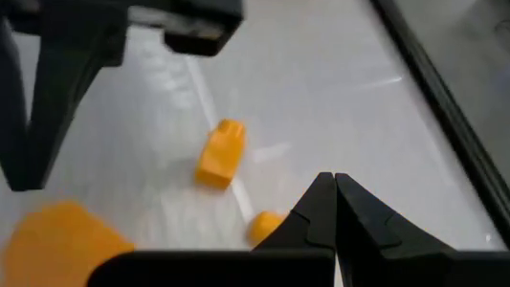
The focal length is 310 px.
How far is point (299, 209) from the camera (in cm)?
7.7
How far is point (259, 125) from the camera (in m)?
0.321
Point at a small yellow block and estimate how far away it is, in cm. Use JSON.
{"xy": [222, 152], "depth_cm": 25.9}
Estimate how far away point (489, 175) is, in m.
0.391
